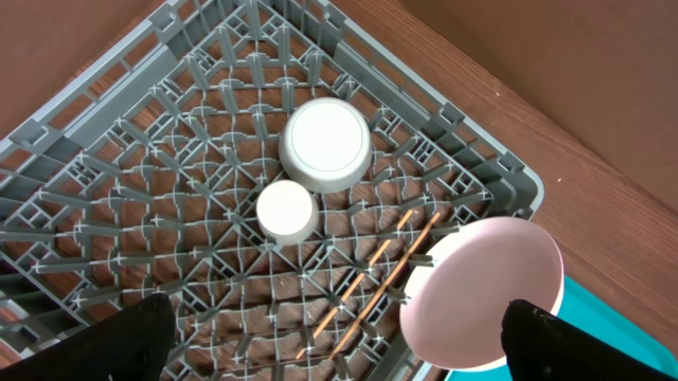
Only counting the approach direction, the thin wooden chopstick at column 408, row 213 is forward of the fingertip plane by 342 mm.
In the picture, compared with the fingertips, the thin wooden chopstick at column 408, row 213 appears higher.
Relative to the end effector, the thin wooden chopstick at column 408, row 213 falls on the right.
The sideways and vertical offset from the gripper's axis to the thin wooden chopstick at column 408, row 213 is 94 mm right and 164 mm down.
